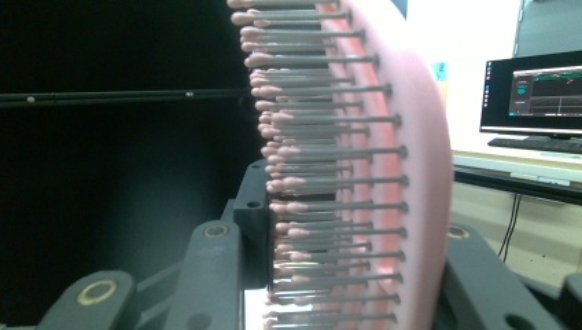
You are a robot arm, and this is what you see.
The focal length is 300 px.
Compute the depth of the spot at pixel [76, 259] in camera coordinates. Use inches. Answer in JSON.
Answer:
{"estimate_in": 44}
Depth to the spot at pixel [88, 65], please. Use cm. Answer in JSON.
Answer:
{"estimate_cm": 106}
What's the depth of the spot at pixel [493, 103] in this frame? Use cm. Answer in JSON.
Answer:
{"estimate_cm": 149}
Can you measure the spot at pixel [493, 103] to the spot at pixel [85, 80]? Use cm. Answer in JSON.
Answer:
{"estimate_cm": 180}
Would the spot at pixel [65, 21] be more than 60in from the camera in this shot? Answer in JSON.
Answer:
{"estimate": false}
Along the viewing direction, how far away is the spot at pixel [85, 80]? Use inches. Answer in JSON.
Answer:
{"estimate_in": 42}
